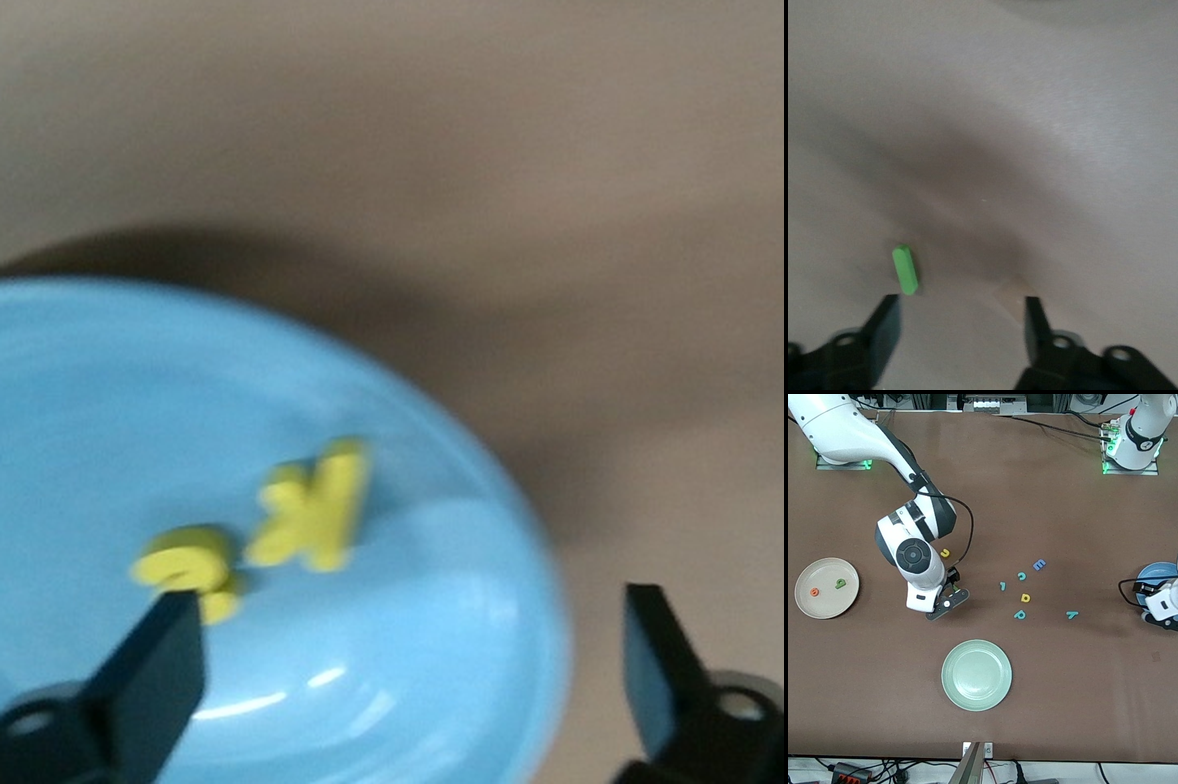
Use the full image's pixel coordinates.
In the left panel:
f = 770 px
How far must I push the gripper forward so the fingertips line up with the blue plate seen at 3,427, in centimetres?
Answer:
0.8 cm
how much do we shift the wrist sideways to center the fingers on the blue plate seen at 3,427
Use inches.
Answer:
3.6 in left
